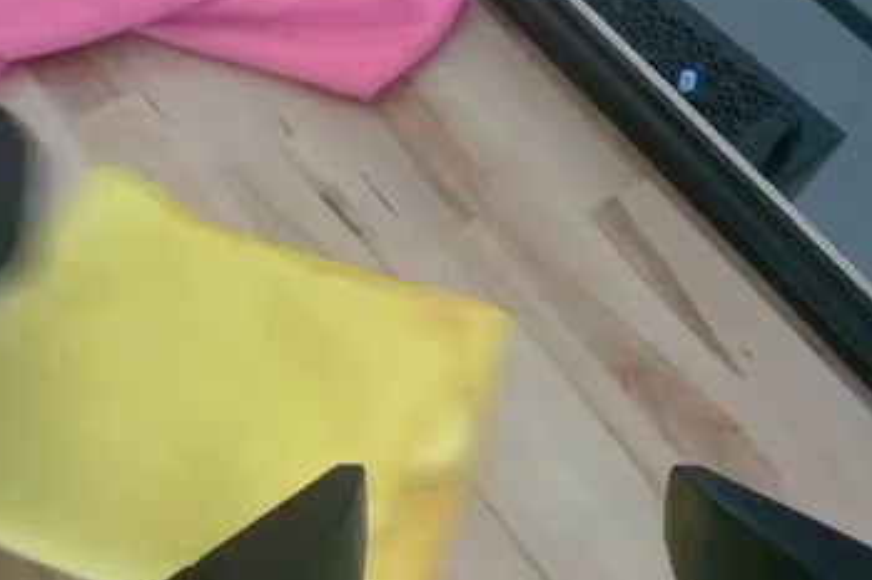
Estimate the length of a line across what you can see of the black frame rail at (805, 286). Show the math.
True size ≈ 2.7 cm
Edges: (790, 302), (834, 259)
Size in pixels = √((834 − 790)² + (302 − 259)²) = 62 px
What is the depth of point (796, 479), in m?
0.339
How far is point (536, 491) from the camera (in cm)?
32.3
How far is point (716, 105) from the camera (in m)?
0.777
